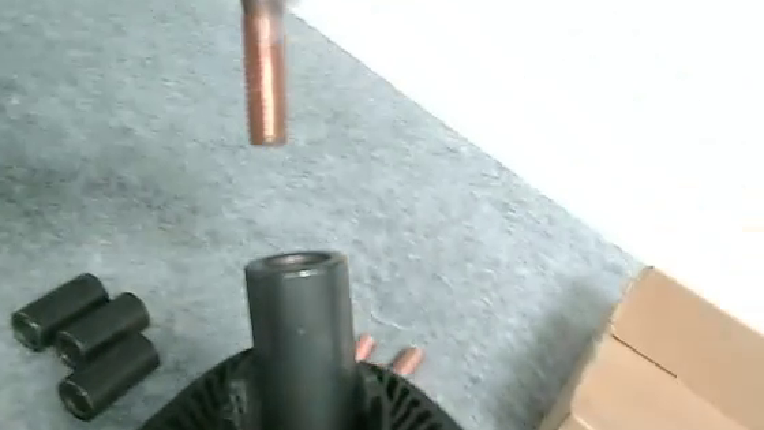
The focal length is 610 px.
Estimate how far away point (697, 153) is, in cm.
41.3
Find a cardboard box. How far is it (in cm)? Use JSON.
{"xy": [665, 421], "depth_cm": 32.3}
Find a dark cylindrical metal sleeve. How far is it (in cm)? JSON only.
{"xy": [298, 291], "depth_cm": 11.0}
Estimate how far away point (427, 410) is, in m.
0.11
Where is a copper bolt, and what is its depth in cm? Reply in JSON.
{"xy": [262, 0], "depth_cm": 13.1}
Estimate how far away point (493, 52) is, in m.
0.48
